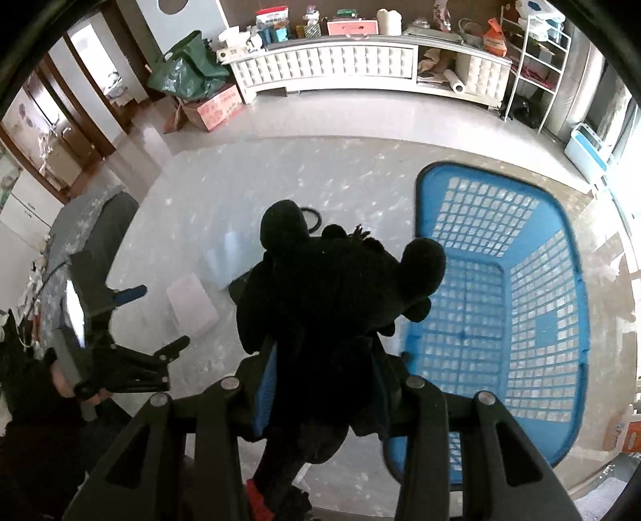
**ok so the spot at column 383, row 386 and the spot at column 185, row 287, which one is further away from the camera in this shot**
The spot at column 185, row 287

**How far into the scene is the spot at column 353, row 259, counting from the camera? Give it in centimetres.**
9.8 cm

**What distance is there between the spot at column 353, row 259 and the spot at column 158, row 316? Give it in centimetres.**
33.6 cm

